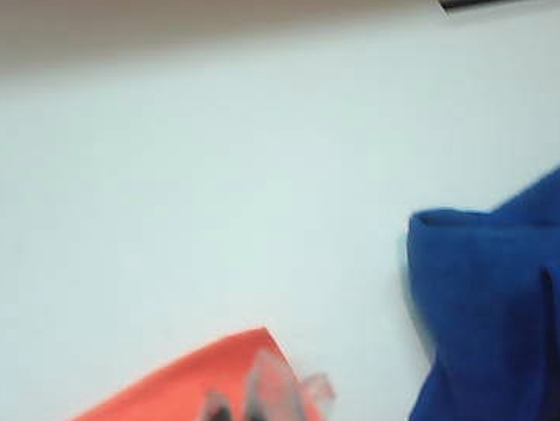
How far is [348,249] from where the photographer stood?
16.01 inches

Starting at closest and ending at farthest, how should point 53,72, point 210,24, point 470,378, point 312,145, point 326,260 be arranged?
point 470,378 → point 326,260 → point 312,145 → point 53,72 → point 210,24

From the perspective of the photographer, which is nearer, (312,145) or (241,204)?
(241,204)

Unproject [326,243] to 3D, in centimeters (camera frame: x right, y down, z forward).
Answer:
(2.7, 1.9, 40.9)

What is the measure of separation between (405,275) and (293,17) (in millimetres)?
232

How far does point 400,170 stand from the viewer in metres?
0.441

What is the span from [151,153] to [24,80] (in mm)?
112

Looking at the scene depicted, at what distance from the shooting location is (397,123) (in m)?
0.464

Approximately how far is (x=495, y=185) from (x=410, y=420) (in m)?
0.163

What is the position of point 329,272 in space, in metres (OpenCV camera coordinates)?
(0.028, 0.035, 0.397)

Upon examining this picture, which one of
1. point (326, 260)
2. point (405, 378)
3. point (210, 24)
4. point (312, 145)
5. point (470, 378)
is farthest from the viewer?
point (210, 24)

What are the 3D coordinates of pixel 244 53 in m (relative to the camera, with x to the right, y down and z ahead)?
(-0.026, -0.113, 0.502)

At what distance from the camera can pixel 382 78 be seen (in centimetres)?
49.0

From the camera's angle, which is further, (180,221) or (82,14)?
(82,14)

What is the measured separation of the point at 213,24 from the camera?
1.707ft

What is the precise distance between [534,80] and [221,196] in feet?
0.793

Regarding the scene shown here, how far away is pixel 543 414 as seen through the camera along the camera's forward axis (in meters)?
0.300

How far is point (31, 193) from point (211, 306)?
0.440ft

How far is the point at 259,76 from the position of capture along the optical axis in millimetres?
488

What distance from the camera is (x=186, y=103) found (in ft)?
1.547

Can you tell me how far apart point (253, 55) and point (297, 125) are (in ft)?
0.245

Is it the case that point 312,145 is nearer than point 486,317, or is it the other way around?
point 486,317

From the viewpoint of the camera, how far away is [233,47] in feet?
1.658
